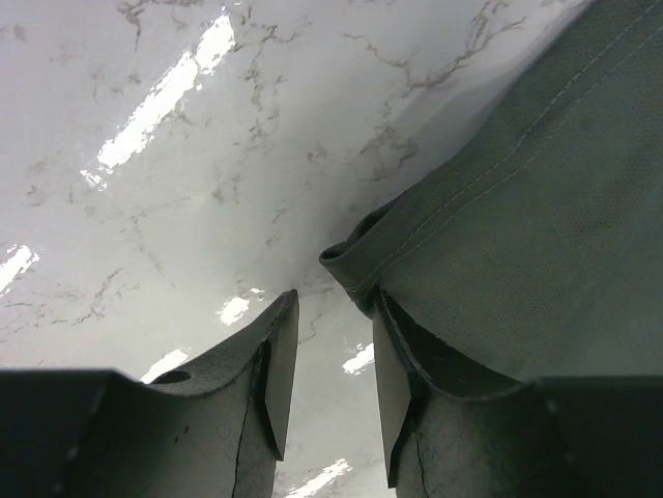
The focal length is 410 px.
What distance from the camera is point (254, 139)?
12.8 centimetres

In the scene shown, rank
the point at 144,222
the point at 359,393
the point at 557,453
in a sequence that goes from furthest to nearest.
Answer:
1. the point at 359,393
2. the point at 144,222
3. the point at 557,453

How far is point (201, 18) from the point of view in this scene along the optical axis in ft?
0.37

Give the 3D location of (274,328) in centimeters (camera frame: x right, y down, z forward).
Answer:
(-1.7, 2.0, 10.6)

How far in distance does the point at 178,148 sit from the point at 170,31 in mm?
33

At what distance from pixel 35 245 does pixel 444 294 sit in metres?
0.15

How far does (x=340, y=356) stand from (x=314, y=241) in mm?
54

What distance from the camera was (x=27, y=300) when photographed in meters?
0.14

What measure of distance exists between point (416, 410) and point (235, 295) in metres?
0.10

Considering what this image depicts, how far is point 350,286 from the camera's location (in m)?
0.15

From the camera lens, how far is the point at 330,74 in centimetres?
12.2

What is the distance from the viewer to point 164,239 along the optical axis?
0.14m

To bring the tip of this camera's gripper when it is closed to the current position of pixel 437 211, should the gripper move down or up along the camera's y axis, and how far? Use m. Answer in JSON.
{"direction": "up", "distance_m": 0.033}

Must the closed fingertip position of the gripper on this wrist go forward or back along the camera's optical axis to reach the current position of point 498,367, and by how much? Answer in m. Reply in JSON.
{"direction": "forward", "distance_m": 0.033}

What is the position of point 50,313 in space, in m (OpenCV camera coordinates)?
(-0.105, 0.023, 0.146)

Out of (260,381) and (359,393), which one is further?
(359,393)

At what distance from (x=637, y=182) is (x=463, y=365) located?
12.1cm

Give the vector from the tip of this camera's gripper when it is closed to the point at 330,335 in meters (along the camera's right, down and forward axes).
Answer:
(-0.001, 0.016, 0.016)

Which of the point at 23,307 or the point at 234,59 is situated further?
the point at 23,307

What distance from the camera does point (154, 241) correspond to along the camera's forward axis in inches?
5.46

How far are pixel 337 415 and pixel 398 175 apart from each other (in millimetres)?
113

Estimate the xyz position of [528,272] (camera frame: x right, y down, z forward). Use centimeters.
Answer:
(7.7, 0.9, 16.3)

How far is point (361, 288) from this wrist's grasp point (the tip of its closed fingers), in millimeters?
12

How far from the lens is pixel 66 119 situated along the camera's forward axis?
119 mm

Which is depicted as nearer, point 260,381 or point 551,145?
point 260,381

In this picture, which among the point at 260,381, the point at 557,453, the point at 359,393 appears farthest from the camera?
the point at 359,393

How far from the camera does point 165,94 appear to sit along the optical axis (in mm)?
119
